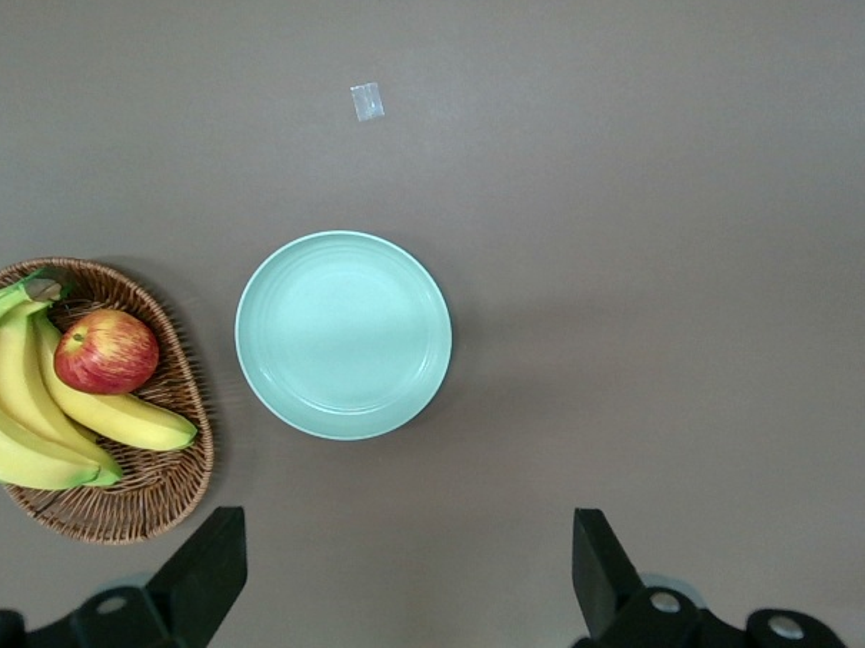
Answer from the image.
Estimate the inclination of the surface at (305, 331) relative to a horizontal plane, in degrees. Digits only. 3
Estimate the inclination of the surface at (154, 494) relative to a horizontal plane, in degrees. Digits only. 21
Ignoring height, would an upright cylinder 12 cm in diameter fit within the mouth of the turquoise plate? yes
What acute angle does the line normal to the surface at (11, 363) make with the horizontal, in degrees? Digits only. 51
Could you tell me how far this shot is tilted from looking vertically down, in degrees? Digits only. 12
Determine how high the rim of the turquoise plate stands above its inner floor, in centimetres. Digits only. 2
